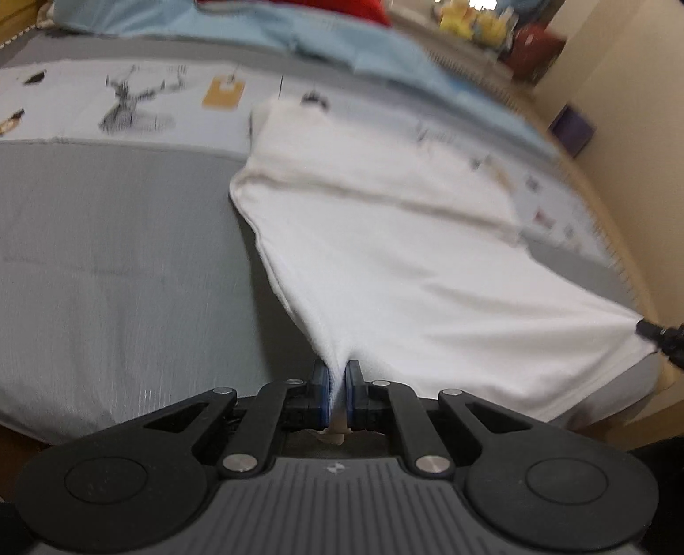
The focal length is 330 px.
**Checking: how far is point (248, 211) from my camera right now, in cm?**
roughly 32.6 cm

**Find the distance between point (392, 399) and the camera. (Unit: cm)**
roughly 9.3 cm

**What's the distance to point (310, 416) from the camera position, in cm?**
roughly 9.7 cm

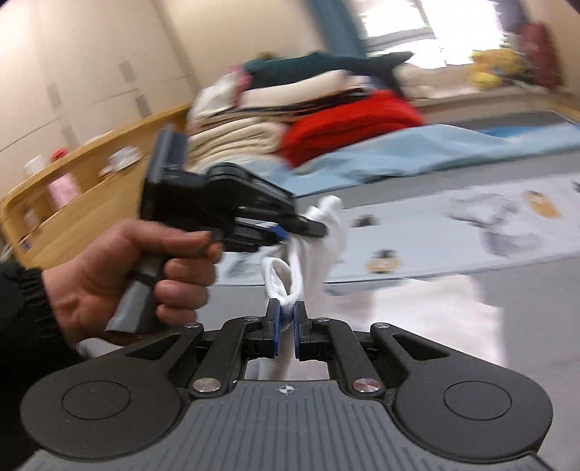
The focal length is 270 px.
**Checking: how far is point (487, 80) from my camera right now, in cm?**
roughly 86.2 cm

**Find the distance between point (326, 70) and the camera. (Unit: cm)**
roughly 95.4 cm

**What's the distance to point (209, 365) from the camera position, in cm?**
roughly 6.6 cm

